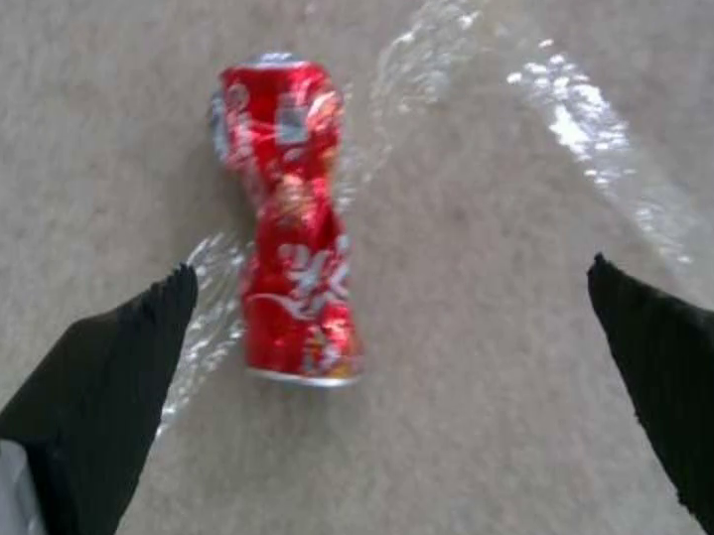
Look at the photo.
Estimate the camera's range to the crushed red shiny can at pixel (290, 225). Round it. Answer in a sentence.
Looking through the camera, the crushed red shiny can at pixel (290, 225) is about 21 centimetres away.
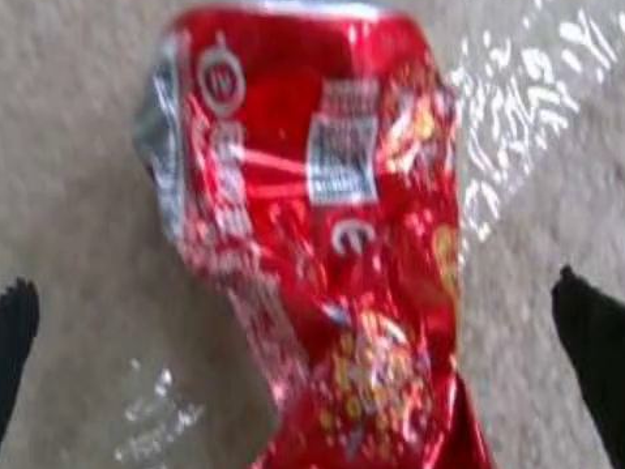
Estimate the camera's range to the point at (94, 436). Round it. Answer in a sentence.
Looking through the camera, the point at (94, 436) is about 12 centimetres away.
